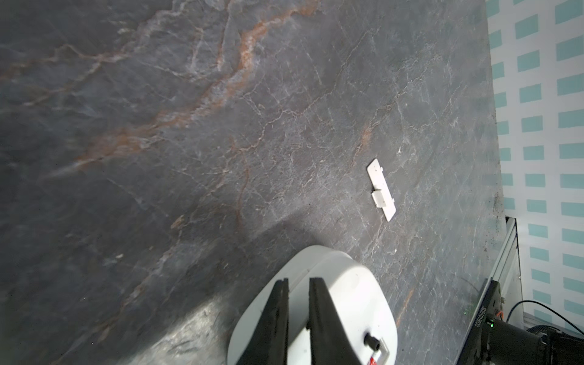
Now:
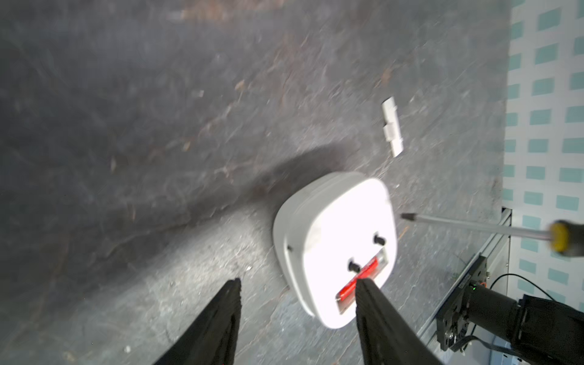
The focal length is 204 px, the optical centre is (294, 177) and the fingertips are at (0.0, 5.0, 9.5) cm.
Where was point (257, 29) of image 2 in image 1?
[194, 144]
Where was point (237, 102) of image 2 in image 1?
[176, 245]
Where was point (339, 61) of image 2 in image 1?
[309, 142]
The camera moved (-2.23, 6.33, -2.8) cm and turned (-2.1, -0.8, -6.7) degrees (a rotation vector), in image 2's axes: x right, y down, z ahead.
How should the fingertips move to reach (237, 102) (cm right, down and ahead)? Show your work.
In image 1: (176, 245)
Lens distortion: small
With the camera's turn undone = (176, 245) rotated by (2.1, 0.8, 6.7) degrees = (174, 223)
Disparity in y = 223 − 102 = 121 px
Pixels from centre = 223 − 177 = 46 px
Depth = (focal length × move down − pixels from centre × move ahead) / disparity = (204 × 6.33 − 46 × (-2.8)) / 121 = (1291.32 − (-128.8)) / 121 = 1420.12 / 121 = 11.7 cm
Right of the camera ≈ -3.3 cm
Down from the camera ≈ -4.0 cm
Offset = (right, down, depth) − fingertips = (-3.3, -4.0, 11.7) − (0.0, 5.0, 9.5) = (-3.3, -9.0, 2.2) cm
Is that point where the fingertips would close? no
